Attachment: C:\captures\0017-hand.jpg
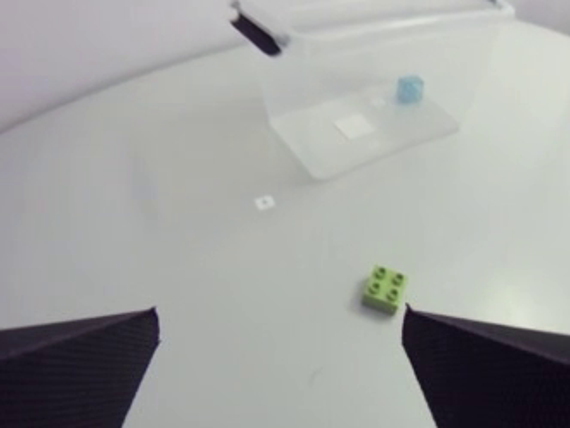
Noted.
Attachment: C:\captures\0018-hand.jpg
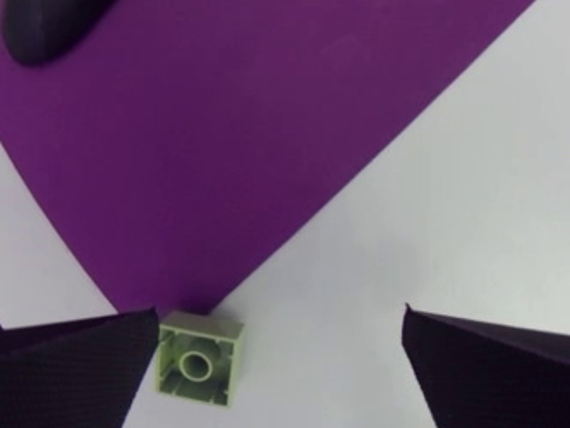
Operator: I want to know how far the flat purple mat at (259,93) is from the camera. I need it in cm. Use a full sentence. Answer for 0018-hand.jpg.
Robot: Along the camera's viewing axis, the flat purple mat at (259,93) is 15.8 centimetres out.
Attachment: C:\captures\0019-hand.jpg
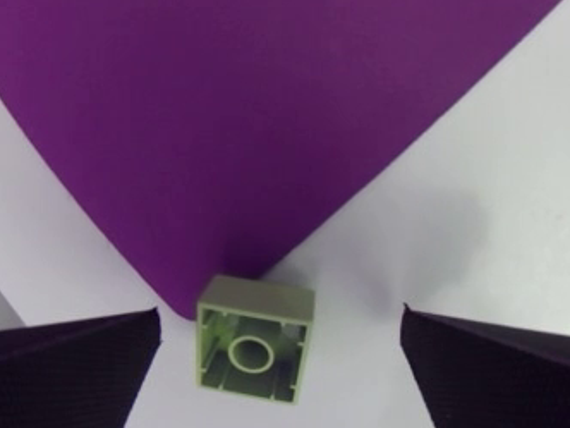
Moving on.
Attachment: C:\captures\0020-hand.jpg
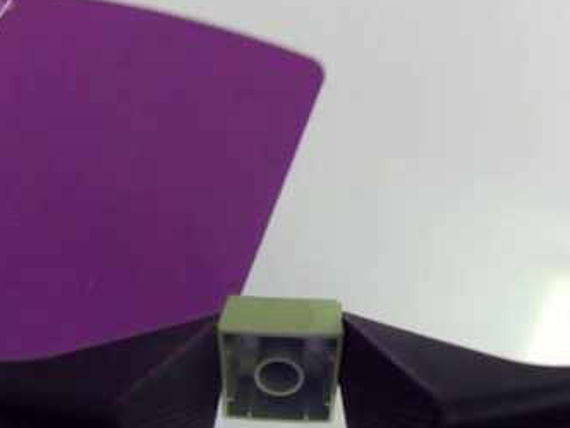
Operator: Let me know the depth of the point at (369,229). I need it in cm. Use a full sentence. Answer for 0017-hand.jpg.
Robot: Relative to the camera, the point at (369,229) sits at a depth of 37.9 centimetres.
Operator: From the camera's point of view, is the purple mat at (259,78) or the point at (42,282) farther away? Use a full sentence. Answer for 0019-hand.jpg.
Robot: Checking the point at (42,282) against the purple mat at (259,78), the farther from the camera turns out to be the point at (42,282).
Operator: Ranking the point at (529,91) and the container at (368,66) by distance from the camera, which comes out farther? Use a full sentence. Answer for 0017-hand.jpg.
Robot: Between the point at (529,91) and the container at (368,66), the more distant from the lens is the point at (529,91).
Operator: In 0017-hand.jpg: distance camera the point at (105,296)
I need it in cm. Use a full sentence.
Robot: The estimated depth of the point at (105,296) from the camera is 34.3 centimetres.
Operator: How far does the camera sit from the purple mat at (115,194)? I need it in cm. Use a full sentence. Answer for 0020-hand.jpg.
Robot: The camera depth at the purple mat at (115,194) is 18.9 centimetres.
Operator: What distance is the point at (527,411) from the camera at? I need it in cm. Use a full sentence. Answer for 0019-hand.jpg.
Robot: The point at (527,411) is at a depth of 5.1 centimetres.
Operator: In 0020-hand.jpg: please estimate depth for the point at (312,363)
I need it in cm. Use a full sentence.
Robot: The point at (312,363) is at a depth of 9.7 centimetres.
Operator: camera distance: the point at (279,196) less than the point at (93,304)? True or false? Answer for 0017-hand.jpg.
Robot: False.
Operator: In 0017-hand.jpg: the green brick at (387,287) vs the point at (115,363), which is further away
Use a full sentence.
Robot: Ranking the green brick at (387,287) and the point at (115,363) by depth, the farther comes out as the green brick at (387,287).
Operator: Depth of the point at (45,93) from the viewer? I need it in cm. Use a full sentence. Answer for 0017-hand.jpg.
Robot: The distance between the lens and the point at (45,93) is 56.6 centimetres.
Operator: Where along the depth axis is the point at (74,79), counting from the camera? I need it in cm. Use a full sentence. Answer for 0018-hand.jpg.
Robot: The picture puts the point at (74,79) at a depth of 16.5 centimetres.
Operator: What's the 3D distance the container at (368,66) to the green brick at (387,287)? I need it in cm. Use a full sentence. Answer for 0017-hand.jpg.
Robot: The 3D distance between the container at (368,66) and the green brick at (387,287) comes to 19.8 centimetres.
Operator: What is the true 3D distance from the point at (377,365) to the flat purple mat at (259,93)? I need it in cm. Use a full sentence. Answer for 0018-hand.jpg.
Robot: The segment joining the point at (377,365) and the flat purple mat at (259,93) has a length of 12.7 centimetres.
